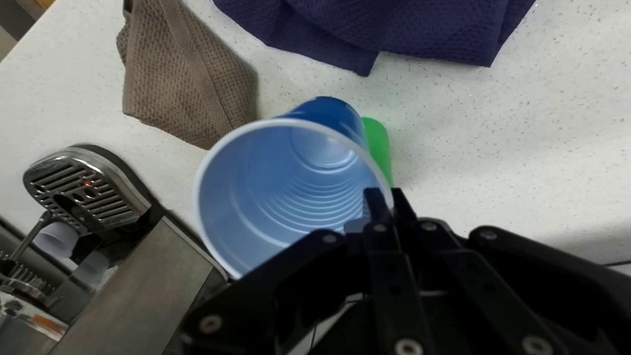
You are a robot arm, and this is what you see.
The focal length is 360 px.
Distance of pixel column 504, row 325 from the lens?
7.6 centimeters

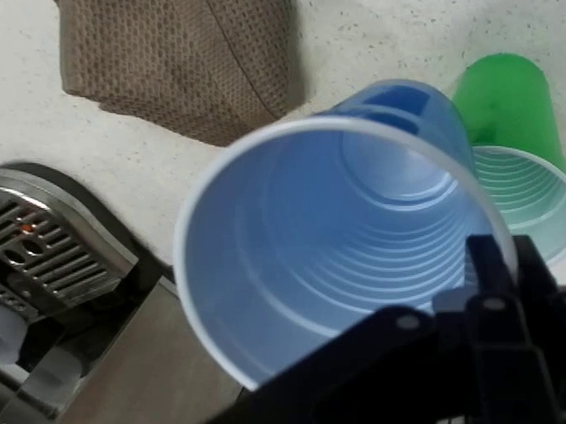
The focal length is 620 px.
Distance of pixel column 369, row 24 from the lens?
38.2 centimeters

